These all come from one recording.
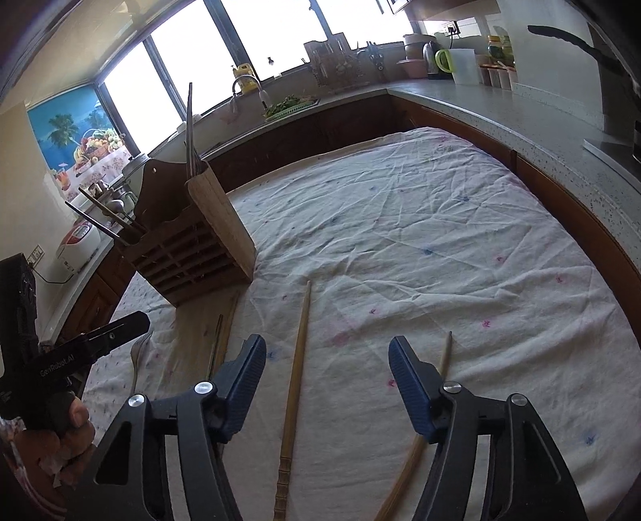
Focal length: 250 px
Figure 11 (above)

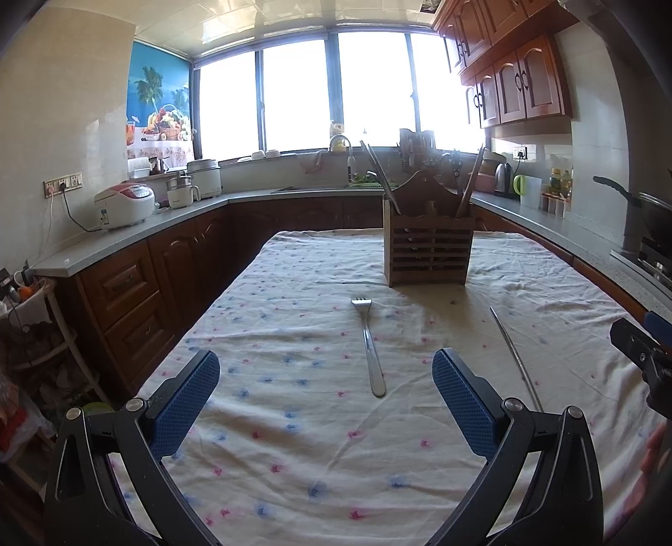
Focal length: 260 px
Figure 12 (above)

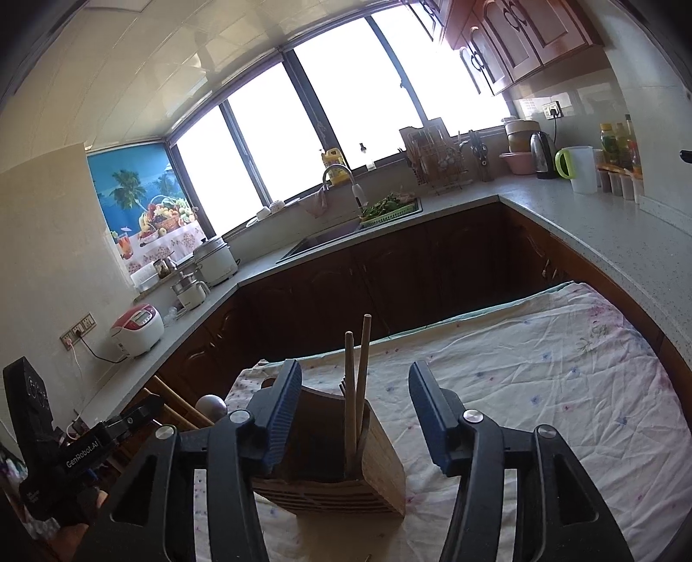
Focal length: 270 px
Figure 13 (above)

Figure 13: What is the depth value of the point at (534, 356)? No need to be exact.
~31cm

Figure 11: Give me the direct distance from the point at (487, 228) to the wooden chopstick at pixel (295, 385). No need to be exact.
~23cm

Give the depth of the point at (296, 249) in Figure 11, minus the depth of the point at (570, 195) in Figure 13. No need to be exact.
-33cm

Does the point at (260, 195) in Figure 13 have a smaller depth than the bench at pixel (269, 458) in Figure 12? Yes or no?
no

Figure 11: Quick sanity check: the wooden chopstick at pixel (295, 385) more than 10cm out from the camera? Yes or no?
yes

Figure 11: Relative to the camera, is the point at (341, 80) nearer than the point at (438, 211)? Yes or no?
no

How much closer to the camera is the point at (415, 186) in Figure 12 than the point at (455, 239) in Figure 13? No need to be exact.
68cm

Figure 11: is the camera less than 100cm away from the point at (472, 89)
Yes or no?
yes

